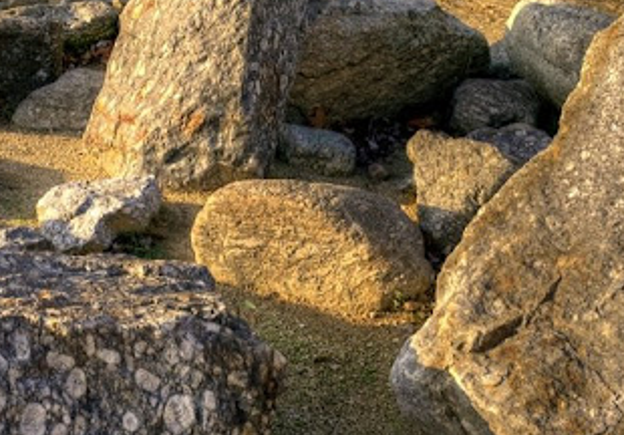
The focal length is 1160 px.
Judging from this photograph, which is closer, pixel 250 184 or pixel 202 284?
pixel 202 284

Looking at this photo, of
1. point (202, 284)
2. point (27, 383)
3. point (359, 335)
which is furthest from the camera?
point (359, 335)

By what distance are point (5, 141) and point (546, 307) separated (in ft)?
15.2

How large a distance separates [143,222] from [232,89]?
103 centimetres

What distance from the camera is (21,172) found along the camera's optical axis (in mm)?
7206

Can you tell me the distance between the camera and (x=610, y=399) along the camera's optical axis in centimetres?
387

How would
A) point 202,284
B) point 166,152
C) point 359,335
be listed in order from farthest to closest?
1. point 166,152
2. point 359,335
3. point 202,284

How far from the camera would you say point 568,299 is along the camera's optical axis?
4.09 meters

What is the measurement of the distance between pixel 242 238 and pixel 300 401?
108 centimetres

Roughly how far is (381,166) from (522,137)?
91 centimetres

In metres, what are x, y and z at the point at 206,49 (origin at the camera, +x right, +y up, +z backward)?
(-0.62, 0.99, -6.76)

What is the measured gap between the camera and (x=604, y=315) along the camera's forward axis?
13.2 feet

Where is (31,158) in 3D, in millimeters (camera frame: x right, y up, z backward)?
(-1819, 383, -7417)

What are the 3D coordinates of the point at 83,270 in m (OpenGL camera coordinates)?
(-0.86, -0.20, -4.36)

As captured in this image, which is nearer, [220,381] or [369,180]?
[220,381]

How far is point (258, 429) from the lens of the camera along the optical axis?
4.04m

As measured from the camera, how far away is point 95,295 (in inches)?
159

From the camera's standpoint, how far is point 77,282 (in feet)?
13.7

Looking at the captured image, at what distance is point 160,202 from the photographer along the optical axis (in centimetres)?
635

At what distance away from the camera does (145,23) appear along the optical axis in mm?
7141

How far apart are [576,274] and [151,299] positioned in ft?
4.88

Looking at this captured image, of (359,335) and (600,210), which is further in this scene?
(359,335)

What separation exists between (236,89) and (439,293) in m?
2.66
